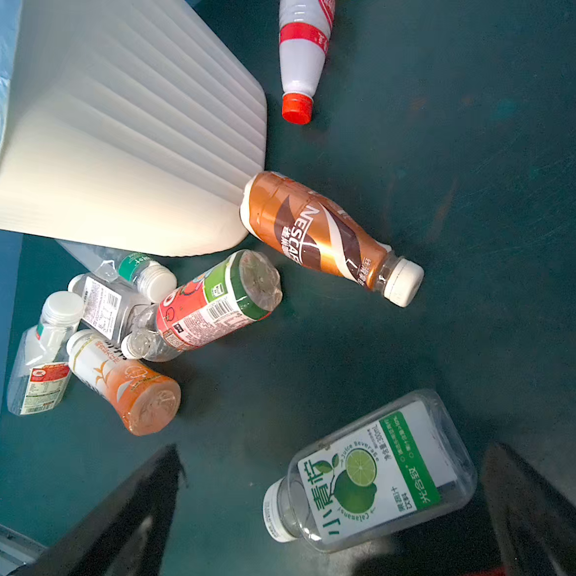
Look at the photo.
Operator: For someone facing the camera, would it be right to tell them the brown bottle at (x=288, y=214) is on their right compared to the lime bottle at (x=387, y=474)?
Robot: Yes.
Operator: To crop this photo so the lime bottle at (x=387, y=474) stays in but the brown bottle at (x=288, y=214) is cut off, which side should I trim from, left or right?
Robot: Left.
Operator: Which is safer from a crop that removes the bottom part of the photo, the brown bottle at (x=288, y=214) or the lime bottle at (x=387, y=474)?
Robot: The brown bottle.
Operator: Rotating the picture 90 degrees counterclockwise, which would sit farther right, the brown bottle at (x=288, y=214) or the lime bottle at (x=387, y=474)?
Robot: The lime bottle.
